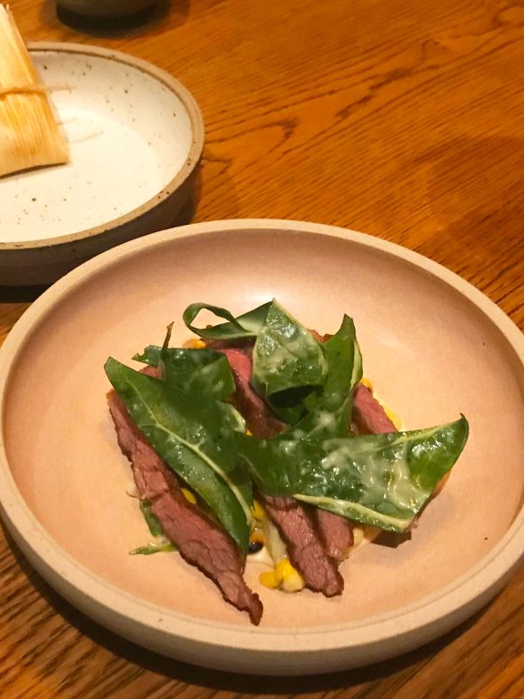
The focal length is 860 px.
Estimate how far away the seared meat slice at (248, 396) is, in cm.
31.0
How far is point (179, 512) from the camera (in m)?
0.28
